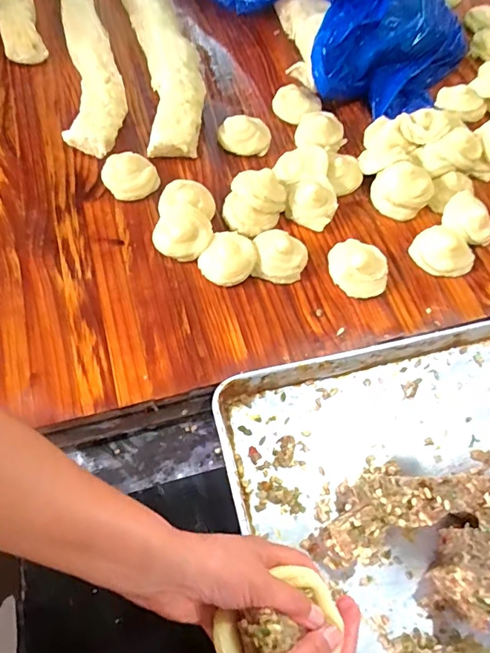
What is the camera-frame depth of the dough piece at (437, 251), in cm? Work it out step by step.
Edge pixels: (408, 251), (473, 252)
Real span parallel to the image plane ≈ 9.5 cm
Span in the image = √((473 − 408)² + (252 − 251)²) = 65 px
Focal length ≈ 470 px
Distance from the camera = focal length × real span / span in the image = 470 × 9.5 / 65 = 68.7 cm
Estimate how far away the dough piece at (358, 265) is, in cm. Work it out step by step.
Edge pixels: (328, 268), (388, 268)
Real span parallel to the image plane ≈ 8.4 cm
Span in the image = 388 − 328 = 60 px
Distance from the camera = focal length × real span / span in the image = 470 × 8.4 / 60 = 65.8 cm
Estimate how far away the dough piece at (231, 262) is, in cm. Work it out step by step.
Edge pixels: (197, 259), (257, 259)
Real span parallel to the image plane ≈ 8.3 cm
Span in the image = 257 − 197 = 60 px
Distance from the camera = focal length × real span / span in the image = 470 × 8.3 / 60 = 65.0 cm
